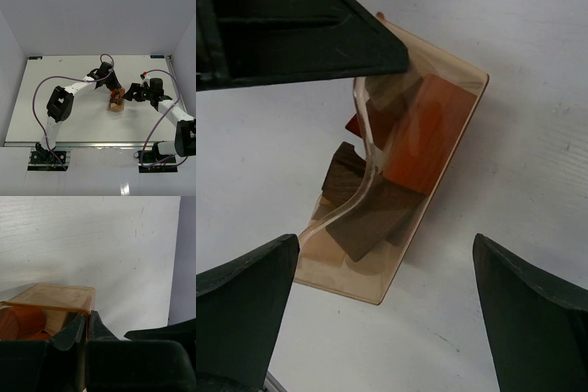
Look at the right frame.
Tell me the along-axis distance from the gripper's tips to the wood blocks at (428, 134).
Around 5.7 centimetres
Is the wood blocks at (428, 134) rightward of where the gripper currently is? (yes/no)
Yes
